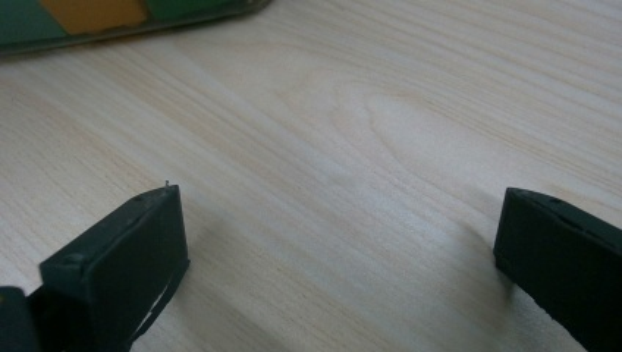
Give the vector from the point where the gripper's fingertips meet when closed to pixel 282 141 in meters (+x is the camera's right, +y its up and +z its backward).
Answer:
(-0.019, 0.019, -0.002)

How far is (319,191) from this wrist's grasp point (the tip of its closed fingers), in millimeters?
9

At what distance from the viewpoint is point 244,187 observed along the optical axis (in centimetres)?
10.7

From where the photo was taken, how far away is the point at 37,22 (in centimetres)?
12.2

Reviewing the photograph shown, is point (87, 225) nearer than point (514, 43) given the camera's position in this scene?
Yes

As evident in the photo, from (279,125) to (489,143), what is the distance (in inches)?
3.00

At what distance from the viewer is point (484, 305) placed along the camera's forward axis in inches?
3.52

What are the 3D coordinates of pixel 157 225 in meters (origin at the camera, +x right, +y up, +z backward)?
(-0.033, -0.011, -0.068)

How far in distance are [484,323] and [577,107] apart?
0.303 feet

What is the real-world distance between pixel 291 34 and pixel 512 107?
0.095 metres

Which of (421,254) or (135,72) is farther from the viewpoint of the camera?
(135,72)

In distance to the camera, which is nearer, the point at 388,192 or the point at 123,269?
the point at 123,269

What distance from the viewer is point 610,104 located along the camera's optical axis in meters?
0.122

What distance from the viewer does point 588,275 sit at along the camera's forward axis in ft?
0.198

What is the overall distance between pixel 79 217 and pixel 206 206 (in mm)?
41

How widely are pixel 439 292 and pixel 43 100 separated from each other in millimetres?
159

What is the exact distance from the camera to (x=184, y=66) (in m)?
0.132

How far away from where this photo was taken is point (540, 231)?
70 mm

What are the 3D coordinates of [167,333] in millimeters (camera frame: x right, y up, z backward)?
(-39, -43, -87)

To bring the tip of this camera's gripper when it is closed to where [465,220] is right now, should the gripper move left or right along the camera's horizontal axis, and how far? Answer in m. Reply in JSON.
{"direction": "right", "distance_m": 0.041}

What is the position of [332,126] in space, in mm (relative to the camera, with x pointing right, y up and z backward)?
(8, 18, -118)

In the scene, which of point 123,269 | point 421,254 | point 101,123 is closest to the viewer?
point 123,269

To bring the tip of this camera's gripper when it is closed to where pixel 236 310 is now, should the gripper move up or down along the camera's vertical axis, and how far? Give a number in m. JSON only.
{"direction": "down", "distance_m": 0.031}

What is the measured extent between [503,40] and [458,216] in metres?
0.089

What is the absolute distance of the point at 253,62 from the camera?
13.3 cm

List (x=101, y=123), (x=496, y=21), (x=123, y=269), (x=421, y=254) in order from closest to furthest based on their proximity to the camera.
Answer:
1. (x=123, y=269)
2. (x=421, y=254)
3. (x=101, y=123)
4. (x=496, y=21)

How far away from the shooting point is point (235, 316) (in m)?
0.089
